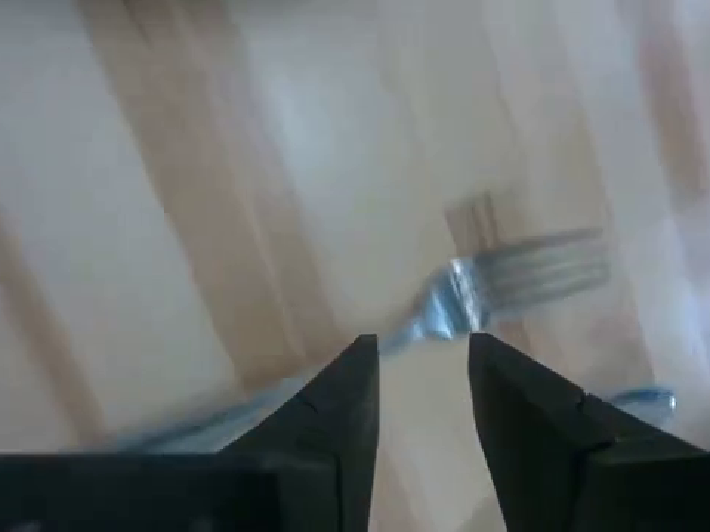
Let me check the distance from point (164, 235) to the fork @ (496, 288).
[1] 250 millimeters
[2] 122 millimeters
[2] 122 millimeters
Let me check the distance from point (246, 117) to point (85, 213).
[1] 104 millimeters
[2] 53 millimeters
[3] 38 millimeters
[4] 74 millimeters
[2] 53 millimeters
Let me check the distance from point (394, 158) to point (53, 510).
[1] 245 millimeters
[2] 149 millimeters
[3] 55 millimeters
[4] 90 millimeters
[2] 149 millimeters
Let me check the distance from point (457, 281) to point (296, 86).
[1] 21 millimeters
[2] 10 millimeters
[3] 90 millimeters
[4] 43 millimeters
[3] 90 millimeters
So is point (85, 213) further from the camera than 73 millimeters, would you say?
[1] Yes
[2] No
[1] Yes
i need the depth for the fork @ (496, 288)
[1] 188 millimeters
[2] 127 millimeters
[1] 188 millimeters
